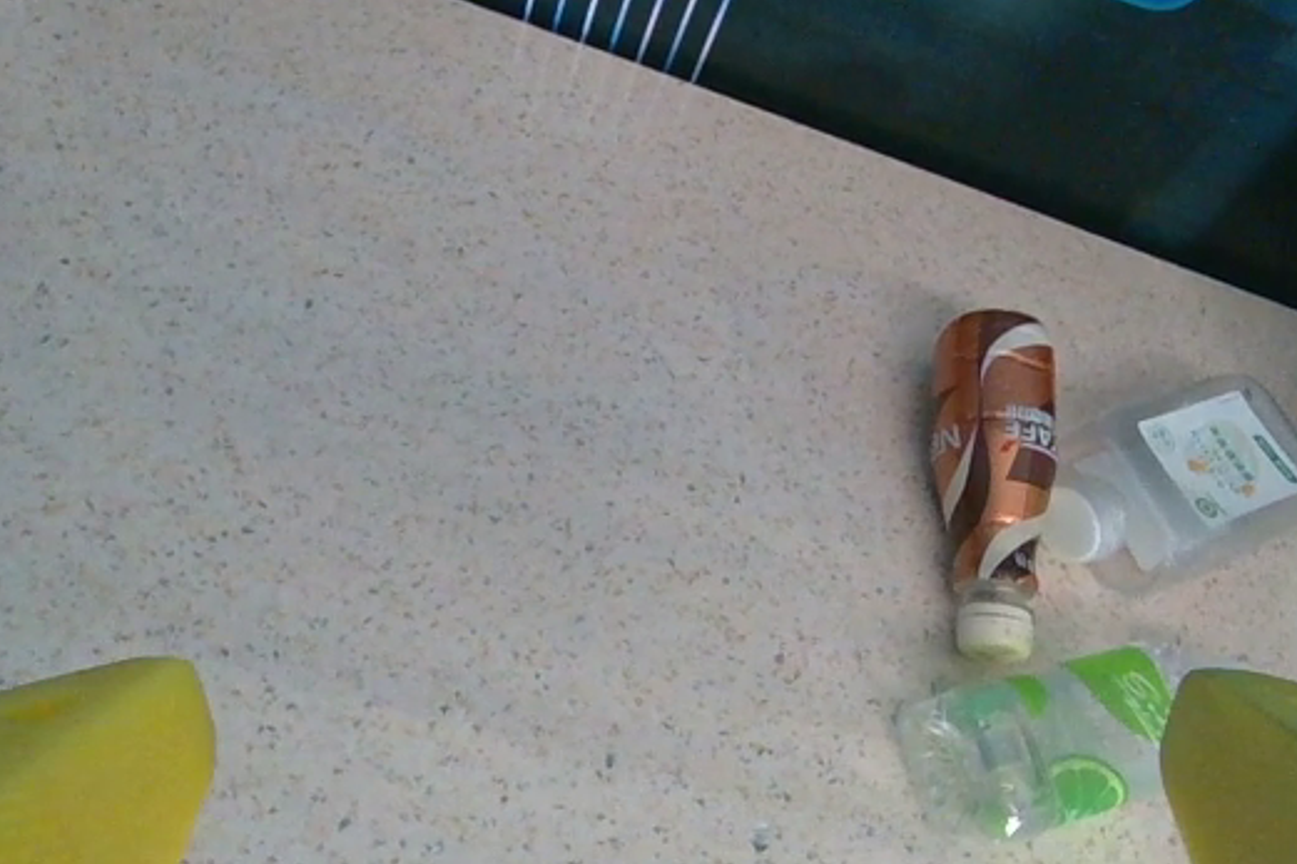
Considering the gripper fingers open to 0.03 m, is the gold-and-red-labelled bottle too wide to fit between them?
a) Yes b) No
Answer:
a)
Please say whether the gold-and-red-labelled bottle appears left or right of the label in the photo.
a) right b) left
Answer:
b)
